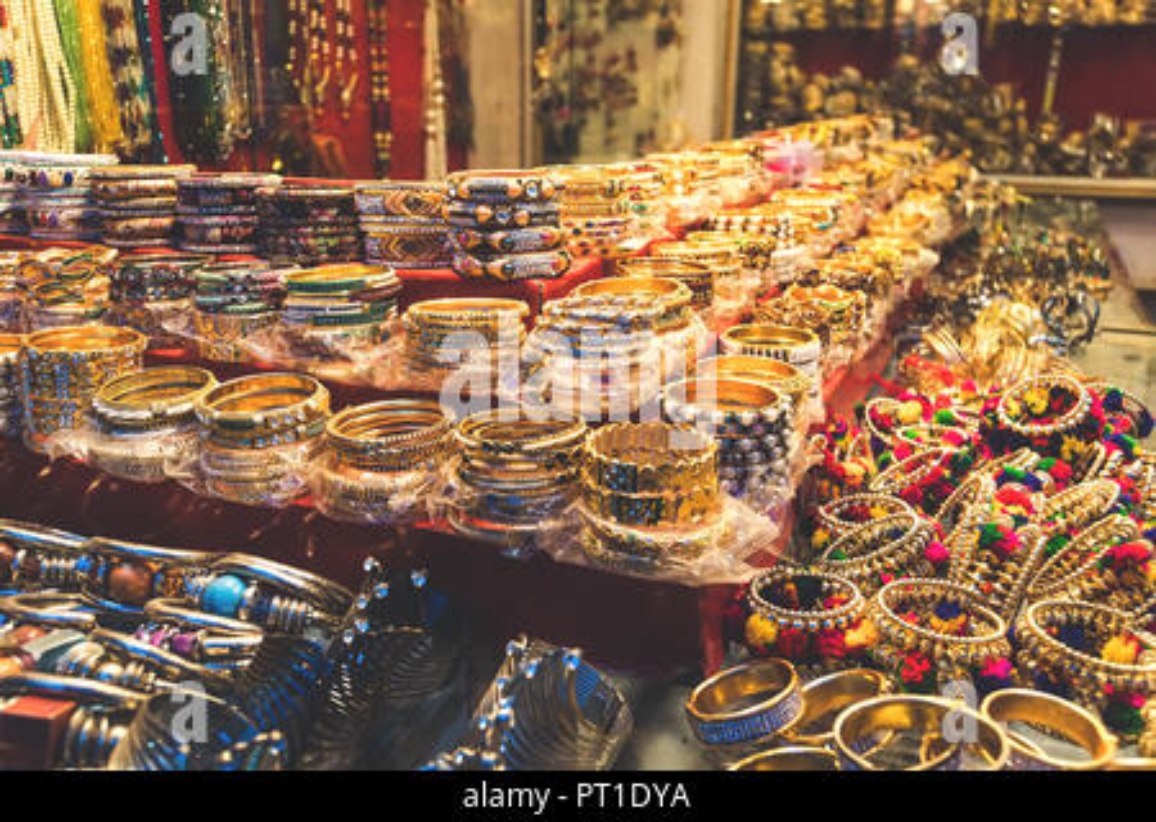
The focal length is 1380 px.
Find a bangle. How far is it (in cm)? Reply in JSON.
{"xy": [915, 720], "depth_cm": 51.8}
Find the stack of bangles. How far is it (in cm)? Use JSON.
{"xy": [610, 345], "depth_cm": 62.2}
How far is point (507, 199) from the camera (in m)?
0.68
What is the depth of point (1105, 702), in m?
0.54
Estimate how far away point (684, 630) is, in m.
0.56
